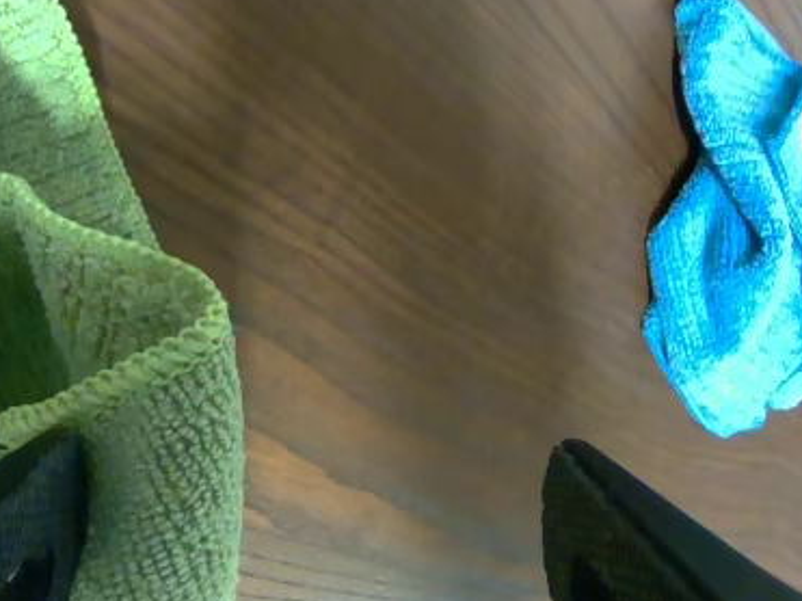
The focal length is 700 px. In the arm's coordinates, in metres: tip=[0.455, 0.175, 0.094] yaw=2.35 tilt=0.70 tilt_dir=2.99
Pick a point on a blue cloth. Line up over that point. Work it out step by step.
Blue cloth: at (755, 221)
Going straight down, the gripper lands at: (90, 362)
Offset right in the picture: about 0.256 m
Offset up in the picture: about 0.037 m
Picture right, in the arm's axes = (cos(yaw), sin(yaw)) = (cos(2.35), sin(2.35)) = (-0.703, 0.711)
Picture up, in the arm's axes = (-sin(yaw), cos(yaw)) = (-0.711, -0.703)
Move = offset right * picture right + offset up * picture up = 0.256 * (-0.703, 0.711) + 0.037 * (-0.711, -0.703) = (-0.206, 0.156) m
Goal = tip + move = (0.455, 0.175) + (-0.206, 0.156) = (0.249, 0.331) m
Distance to move = sqrt((-0.206)^2 + 0.156^2) = 0.258 m
Lined up before the move (within 0.02 m)? 0.258 >= 0.02, so no
